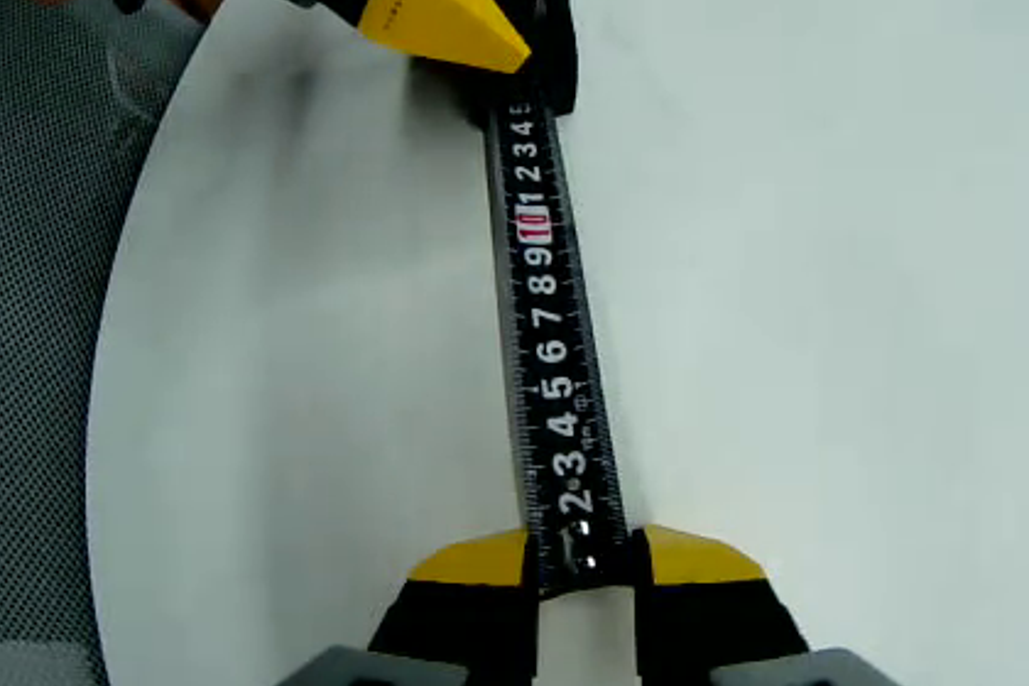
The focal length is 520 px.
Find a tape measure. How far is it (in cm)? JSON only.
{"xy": [574, 515], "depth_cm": 11.0}
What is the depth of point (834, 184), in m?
0.17
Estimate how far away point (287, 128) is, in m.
0.19
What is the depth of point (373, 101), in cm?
19.0
